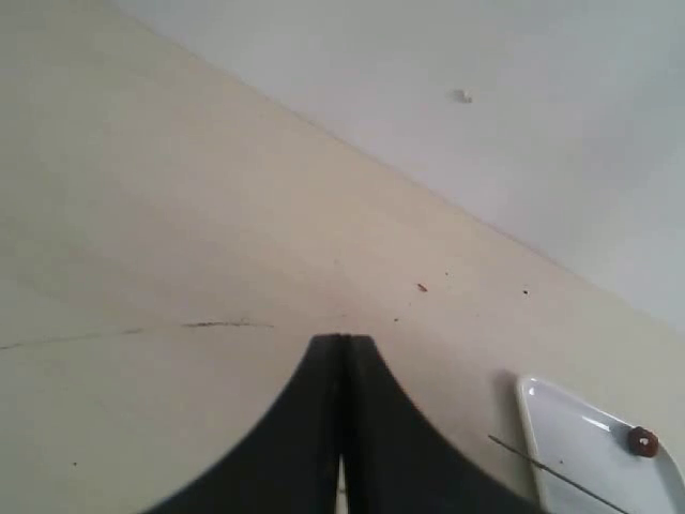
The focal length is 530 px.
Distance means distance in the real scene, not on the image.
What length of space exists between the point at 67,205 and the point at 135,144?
0.099m

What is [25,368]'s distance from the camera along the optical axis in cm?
26.6

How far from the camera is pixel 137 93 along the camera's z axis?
0.488 meters

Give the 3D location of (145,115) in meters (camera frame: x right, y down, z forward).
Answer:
(-0.174, -0.105, 0.471)

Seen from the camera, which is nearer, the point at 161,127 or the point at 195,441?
the point at 195,441

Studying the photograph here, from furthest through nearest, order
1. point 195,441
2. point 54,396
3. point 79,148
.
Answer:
point 79,148 > point 195,441 > point 54,396

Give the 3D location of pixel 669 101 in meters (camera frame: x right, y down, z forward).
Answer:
(0.344, -0.138, 0.556)

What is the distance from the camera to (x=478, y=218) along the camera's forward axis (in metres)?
0.676

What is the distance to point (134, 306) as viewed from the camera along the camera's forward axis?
32.3 cm

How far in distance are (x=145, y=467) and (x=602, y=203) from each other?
57.8cm

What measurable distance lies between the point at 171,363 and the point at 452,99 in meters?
0.421

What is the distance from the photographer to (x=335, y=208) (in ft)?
1.717

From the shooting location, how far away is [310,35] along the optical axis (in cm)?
56.6

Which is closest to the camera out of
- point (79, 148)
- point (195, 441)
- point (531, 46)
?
point (195, 441)

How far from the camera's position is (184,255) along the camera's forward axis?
374 mm

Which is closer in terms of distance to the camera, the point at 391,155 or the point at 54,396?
the point at 54,396

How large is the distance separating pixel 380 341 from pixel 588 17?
376 mm

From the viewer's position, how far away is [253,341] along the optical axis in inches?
13.87

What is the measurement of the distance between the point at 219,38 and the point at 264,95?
78mm

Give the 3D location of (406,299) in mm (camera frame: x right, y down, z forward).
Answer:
(59, 60, 477)

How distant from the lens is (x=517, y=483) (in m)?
0.386

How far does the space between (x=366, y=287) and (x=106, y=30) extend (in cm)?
37.3
